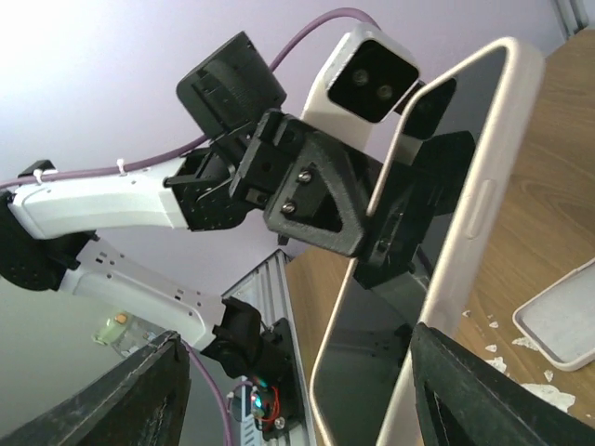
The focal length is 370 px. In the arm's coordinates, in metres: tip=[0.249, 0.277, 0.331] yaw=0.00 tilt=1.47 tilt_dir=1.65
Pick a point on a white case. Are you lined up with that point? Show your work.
White case: pixel (515, 97)
Where the gripper would land if it went straight down: (381, 414)
Offset right in the picture ≈ 0.082 m
Offset up in the picture ≈ 0.044 m
Picture right, in the arm's axes = (cos(yaw), sin(yaw)) = (cos(0.00), sin(0.00)) = (1.000, 0.000)
Picture up, in the arm's axes = (-sin(yaw), cos(yaw)) = (0.000, 1.000)
Move = offset right × picture right + offset up × picture up = 0.082 × (1.000, 0.000) + 0.044 × (0.000, 1.000) = (0.082, 0.044) m
Target = tip + move = (0.249, 0.277) + (0.082, 0.044) = (0.331, 0.321) m
Distance to move = √(0.082² + 0.044²) = 0.093 m
Lined up (within 0.02 m)? 0.093 ≥ 0.02, so no
